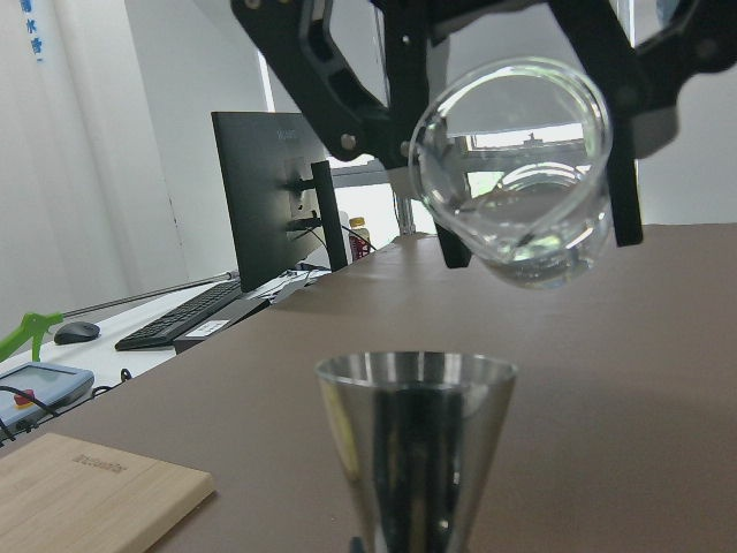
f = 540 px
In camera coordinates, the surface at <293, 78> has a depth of 161 mm.
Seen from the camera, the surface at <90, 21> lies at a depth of 2226 mm.
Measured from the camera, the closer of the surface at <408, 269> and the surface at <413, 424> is the surface at <413, 424>.
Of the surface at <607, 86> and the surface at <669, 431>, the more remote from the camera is the surface at <669, 431>.
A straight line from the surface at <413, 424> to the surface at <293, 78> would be 110 mm long.
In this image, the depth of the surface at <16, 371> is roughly 1055 mm.
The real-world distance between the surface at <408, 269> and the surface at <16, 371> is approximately 804 mm.
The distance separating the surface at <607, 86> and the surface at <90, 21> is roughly 2631 mm.
